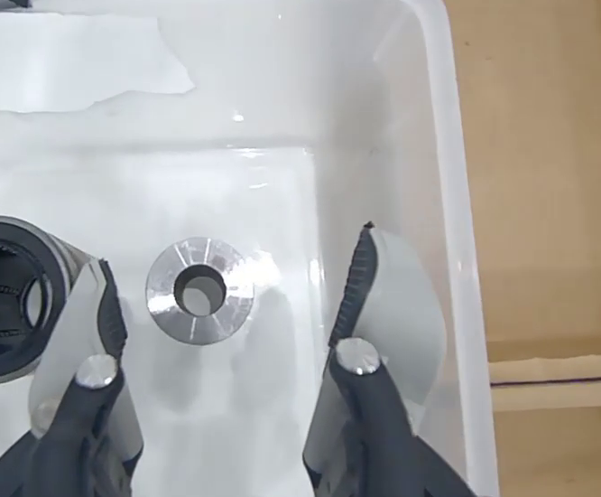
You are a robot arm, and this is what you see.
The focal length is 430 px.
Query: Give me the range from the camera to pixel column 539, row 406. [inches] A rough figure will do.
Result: around 6 in
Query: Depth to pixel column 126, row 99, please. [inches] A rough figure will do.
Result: around 6 in
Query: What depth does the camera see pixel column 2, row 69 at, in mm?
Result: around 134 mm
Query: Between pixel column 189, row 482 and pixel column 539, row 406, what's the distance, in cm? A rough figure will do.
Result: around 14 cm
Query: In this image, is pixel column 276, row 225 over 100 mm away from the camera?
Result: yes
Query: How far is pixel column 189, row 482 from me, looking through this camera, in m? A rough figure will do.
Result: around 0.18 m
